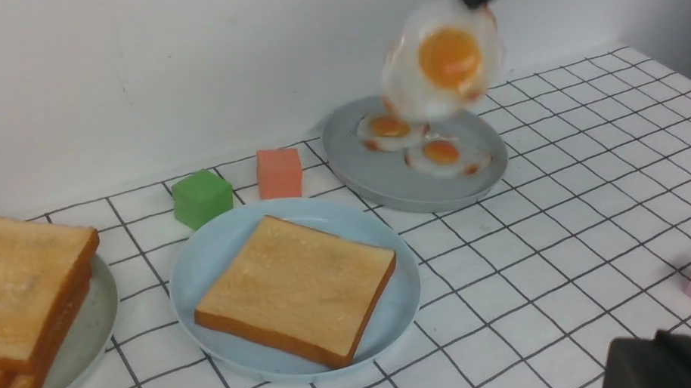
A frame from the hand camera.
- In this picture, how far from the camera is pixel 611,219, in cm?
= 65
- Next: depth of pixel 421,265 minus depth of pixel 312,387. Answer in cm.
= 11
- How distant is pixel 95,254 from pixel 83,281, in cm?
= 3
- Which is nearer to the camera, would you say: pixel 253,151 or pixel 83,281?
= pixel 83,281
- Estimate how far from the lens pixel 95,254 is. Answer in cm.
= 52
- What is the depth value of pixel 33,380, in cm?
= 43
